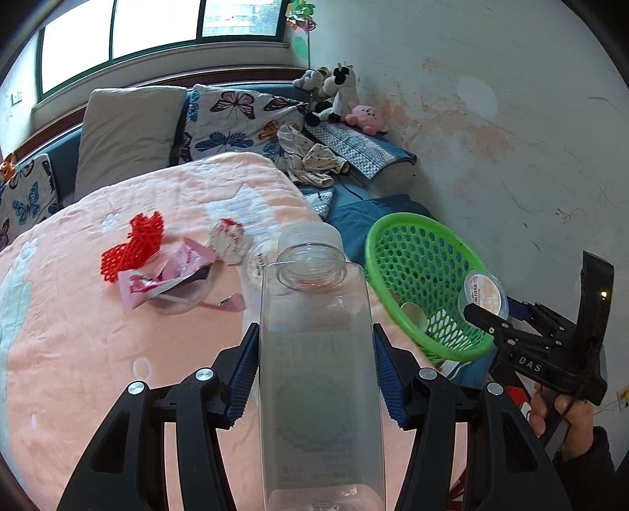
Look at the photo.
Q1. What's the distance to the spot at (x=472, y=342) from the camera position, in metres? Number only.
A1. 0.312

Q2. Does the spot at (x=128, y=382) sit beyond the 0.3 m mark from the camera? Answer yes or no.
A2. no

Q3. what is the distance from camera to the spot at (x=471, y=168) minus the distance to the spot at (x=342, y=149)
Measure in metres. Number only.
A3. -0.280

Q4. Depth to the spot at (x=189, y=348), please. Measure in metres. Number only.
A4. 0.215

